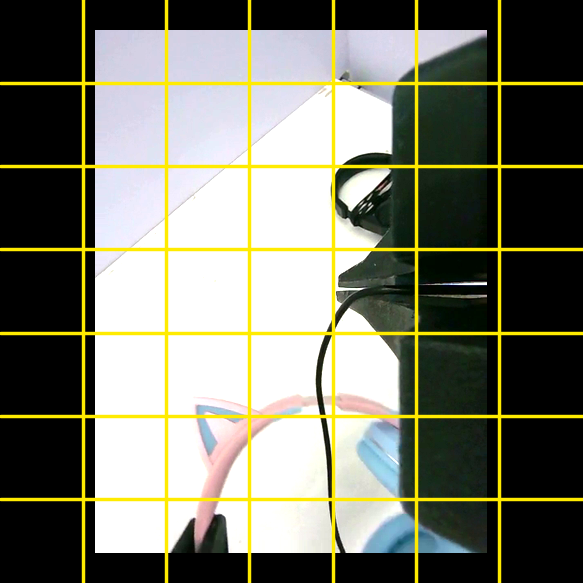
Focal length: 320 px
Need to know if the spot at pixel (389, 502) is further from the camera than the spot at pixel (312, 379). No.
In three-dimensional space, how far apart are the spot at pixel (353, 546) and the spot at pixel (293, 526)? 8.0 cm.
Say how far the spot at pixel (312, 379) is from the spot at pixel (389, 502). 18.5 cm.
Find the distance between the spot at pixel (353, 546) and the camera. 39.9 cm.
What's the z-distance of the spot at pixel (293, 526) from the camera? 42.1 cm.
